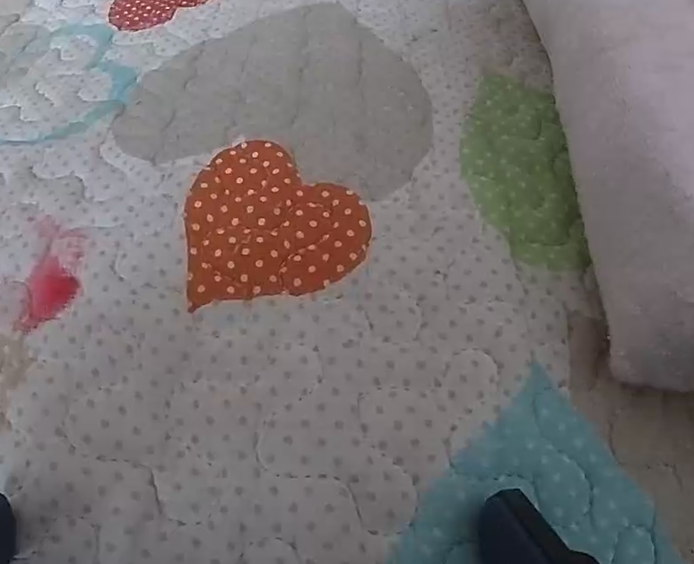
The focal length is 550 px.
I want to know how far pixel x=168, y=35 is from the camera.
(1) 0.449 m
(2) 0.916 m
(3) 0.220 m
3
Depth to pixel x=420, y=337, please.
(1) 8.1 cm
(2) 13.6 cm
2
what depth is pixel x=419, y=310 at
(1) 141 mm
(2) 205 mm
1
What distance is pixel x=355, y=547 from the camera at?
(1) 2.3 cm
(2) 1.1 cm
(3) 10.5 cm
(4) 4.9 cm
3
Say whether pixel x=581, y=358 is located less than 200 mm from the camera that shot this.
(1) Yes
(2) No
1
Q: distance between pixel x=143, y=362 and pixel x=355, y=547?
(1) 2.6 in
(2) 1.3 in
1
